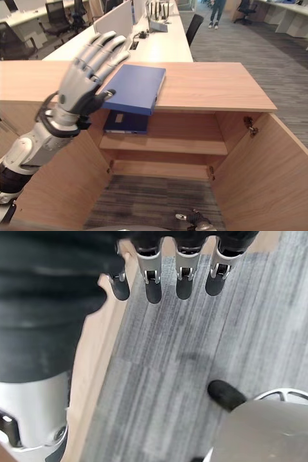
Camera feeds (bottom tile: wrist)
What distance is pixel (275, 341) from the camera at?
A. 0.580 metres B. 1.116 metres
A. 0.580 metres

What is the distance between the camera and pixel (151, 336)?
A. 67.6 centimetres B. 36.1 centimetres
A. 67.6 centimetres

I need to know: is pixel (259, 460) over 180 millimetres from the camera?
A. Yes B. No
B. No

